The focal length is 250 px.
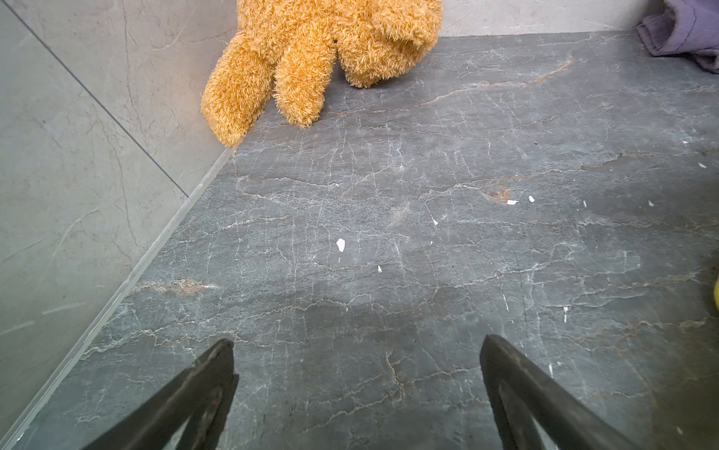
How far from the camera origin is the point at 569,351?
0.129m

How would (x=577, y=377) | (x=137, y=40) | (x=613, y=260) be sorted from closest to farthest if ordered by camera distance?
(x=577, y=377), (x=613, y=260), (x=137, y=40)

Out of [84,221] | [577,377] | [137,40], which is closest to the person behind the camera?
[577,377]

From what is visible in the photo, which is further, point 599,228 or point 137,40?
point 137,40

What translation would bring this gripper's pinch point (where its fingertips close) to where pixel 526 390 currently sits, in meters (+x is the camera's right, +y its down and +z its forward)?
(0.046, -0.005, -0.026)

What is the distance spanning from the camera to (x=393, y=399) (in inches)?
5.03

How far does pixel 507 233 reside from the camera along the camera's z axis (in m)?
0.171

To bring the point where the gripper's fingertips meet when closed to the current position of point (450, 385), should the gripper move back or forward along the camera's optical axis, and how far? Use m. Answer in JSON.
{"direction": "forward", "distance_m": 0.033}

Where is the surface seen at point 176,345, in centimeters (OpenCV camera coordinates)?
(-11.5, 7.7, 15.8)

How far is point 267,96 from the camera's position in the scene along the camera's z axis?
30.5 centimetres

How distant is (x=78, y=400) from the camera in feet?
0.483

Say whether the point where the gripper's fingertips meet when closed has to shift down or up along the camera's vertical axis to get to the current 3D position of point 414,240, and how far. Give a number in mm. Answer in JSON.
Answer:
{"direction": "up", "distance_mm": 33}

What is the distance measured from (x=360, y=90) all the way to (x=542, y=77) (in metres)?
0.197

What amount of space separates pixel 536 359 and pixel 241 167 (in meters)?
0.266

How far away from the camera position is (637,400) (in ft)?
0.378

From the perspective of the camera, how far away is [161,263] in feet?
0.643

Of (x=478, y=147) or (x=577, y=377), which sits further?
(x=478, y=147)

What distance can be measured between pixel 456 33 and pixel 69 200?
46.1 centimetres

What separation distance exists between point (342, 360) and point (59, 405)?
16.8 centimetres

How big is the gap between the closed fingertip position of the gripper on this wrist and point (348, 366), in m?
0.052

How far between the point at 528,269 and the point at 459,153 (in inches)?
4.18

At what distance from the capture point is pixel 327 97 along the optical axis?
0.304 meters

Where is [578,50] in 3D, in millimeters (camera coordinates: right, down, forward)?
(253, -177, 289)

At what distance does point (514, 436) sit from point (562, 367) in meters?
0.072

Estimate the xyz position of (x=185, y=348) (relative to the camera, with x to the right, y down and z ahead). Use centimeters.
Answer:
(-10.8, 7.8, 15.6)

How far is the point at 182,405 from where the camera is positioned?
67 millimetres

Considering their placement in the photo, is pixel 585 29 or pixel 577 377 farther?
pixel 585 29
